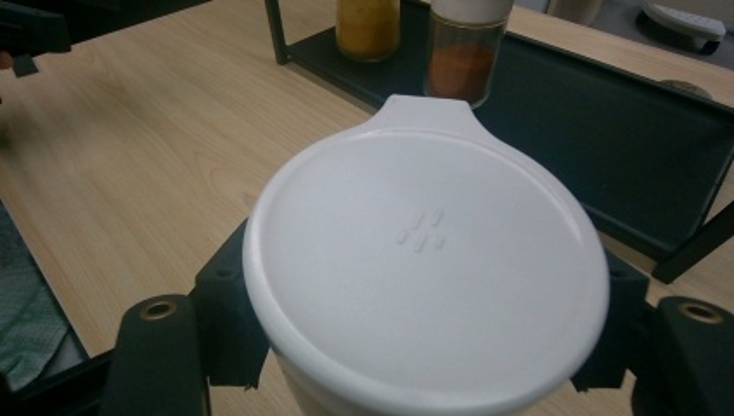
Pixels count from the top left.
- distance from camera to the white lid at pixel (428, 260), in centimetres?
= 7.1
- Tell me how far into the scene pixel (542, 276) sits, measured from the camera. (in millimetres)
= 71
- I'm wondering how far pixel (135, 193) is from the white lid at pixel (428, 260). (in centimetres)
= 35.3
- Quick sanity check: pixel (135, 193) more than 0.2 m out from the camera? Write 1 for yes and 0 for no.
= 1
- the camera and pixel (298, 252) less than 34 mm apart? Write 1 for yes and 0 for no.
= 0
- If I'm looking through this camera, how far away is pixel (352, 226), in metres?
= 0.076
